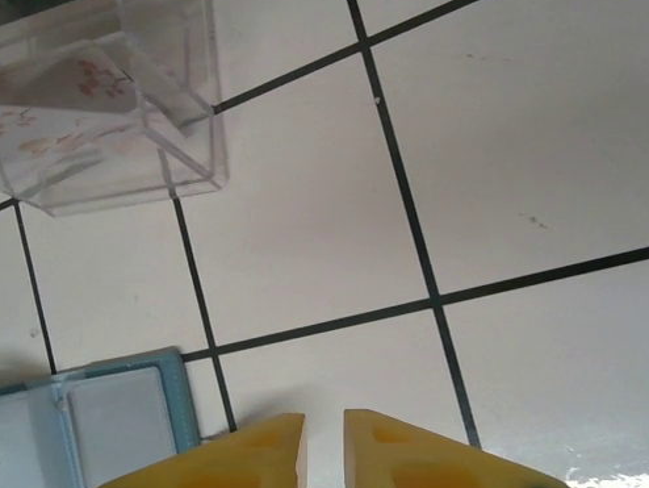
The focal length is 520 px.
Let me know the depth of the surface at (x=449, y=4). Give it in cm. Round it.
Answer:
approximately 19 centimetres
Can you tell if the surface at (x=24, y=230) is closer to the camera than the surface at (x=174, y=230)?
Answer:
no
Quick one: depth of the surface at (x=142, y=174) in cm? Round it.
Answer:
approximately 24 centimetres
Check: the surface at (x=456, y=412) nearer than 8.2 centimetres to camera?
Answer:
no
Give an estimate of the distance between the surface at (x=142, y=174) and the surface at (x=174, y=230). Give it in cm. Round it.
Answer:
approximately 3 centimetres
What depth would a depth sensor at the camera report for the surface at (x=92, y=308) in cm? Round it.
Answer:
approximately 25 centimetres
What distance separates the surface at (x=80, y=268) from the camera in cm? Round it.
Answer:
approximately 25 centimetres
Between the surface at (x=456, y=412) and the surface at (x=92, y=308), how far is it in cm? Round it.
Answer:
approximately 18 centimetres
